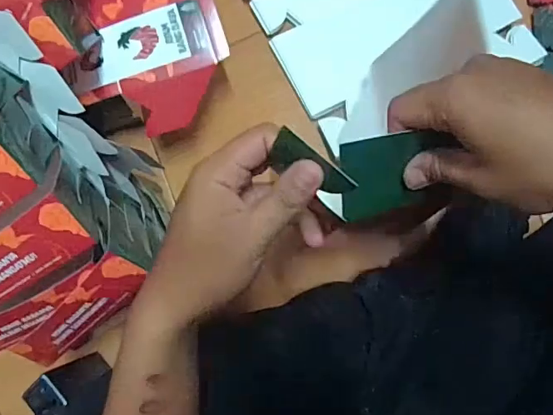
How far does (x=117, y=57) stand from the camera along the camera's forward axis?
0.518 m

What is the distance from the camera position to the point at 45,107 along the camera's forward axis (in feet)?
1.371

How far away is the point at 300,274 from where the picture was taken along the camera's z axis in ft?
1.846

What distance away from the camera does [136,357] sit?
28.4 centimetres

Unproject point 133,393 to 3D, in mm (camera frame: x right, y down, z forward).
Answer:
(-85, 113, 289)

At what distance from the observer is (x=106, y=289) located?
43.1cm

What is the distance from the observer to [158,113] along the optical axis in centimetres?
53.3

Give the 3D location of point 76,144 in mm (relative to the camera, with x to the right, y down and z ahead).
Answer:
(-190, -62, 462)

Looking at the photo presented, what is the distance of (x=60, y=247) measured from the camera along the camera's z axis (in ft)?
1.224

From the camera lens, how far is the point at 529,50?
0.524 meters

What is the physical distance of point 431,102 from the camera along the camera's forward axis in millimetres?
249

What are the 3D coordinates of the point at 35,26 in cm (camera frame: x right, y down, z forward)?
(-20.6, -16.4, 39.5)
